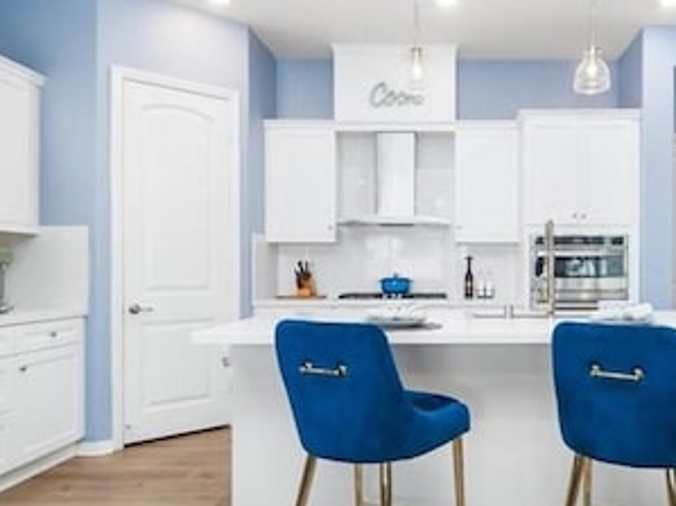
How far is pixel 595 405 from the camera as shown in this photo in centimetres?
184

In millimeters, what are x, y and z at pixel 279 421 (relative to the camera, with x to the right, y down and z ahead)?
(-220, 687, 2810)

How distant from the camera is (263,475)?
285 cm

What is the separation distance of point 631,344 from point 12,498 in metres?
3.22

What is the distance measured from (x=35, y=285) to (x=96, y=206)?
605 mm

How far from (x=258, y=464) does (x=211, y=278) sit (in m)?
2.22

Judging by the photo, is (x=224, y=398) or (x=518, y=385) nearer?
(x=518, y=385)

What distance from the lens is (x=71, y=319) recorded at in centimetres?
431

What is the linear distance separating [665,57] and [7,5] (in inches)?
172

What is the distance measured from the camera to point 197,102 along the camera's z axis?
4887mm

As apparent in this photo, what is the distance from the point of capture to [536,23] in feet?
15.6

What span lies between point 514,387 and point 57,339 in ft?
9.05

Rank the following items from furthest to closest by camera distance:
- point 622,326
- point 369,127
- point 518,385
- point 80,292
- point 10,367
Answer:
1. point 369,127
2. point 80,292
3. point 10,367
4. point 518,385
5. point 622,326

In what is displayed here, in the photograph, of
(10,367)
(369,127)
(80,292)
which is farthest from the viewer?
(369,127)

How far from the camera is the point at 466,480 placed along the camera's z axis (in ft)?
8.67

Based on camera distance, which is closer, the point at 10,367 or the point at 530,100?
the point at 10,367

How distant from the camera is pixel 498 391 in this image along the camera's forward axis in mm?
2613

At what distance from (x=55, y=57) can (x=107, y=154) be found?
67cm

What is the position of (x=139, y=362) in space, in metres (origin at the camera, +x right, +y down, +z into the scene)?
(-1.22, 0.71, 4.59)

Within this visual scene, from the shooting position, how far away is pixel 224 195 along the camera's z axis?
498 centimetres

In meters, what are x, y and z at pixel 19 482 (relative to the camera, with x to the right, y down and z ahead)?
(-1.64, 1.22, 3.93)

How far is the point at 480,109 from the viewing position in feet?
18.8

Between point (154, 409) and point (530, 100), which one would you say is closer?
point (154, 409)
